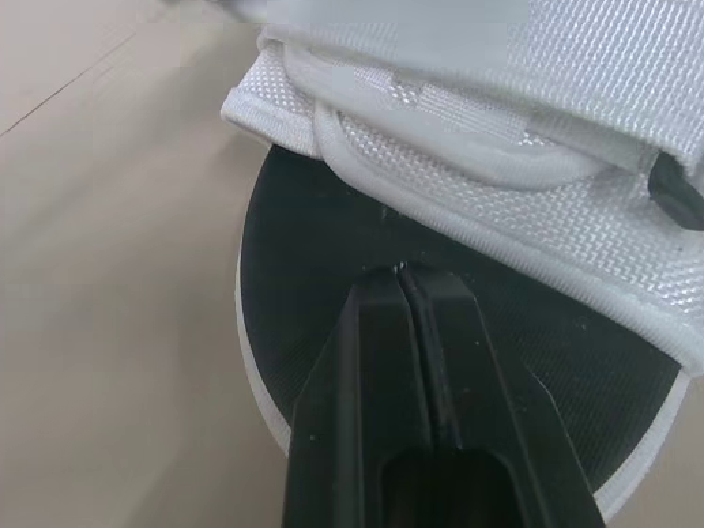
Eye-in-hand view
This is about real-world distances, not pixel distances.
I'd like to know the distance between the point at (401,151) and the point at (492,221). Measured point to point, the point at (401,151) and the point at (492,221) are 2.2 cm apart.
I'd like to know the distance between the point at (501,373) and the point at (132,510). Measured point to point, the point at (501,373) and the point at (132,510) are 8.8 cm apart.
I'd like to know the distance between the point at (689,149) and the point at (646,317). Measured point to point, the point at (689,149) and the point at (646,317) are 2.8 cm apart.
Of the point at (132,510) and the point at (689,149), is the latter farther from the camera? Reply YES or NO. NO
How far is the point at (492,221) from where the picture was taken? The distance between the lens and the point at (492,221) is 9.5 cm.
Please compare the point at (166,415) and the point at (501,373) and say which is nearer to the camera. Checking the point at (166,415) against the point at (501,373), the one with less depth is the point at (501,373).
Is it more than 13 cm from the camera to the point at (401,151)? Reply YES or NO. NO
